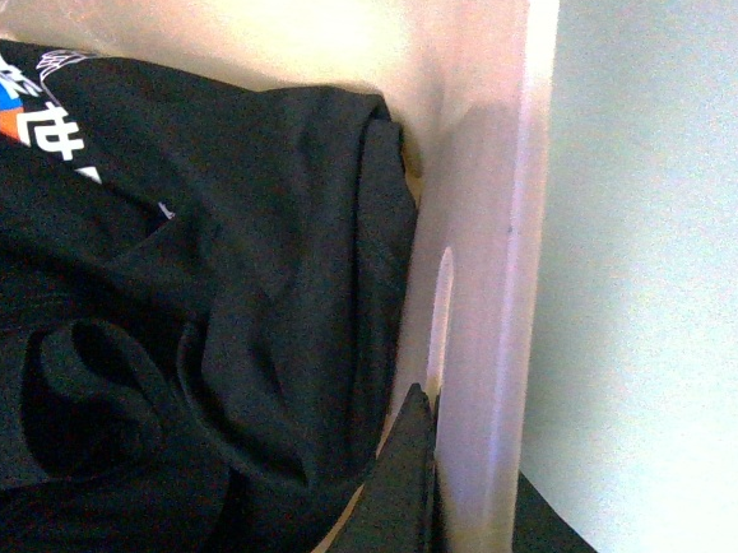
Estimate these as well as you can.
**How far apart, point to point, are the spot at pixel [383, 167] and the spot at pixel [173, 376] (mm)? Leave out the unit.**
132

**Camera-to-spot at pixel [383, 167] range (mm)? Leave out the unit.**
195

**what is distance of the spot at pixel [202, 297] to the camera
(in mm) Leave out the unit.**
231

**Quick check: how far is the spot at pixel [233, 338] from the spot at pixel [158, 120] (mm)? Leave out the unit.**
94

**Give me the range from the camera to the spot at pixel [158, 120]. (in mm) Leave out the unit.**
207

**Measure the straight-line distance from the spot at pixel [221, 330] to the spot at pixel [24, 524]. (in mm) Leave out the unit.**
117

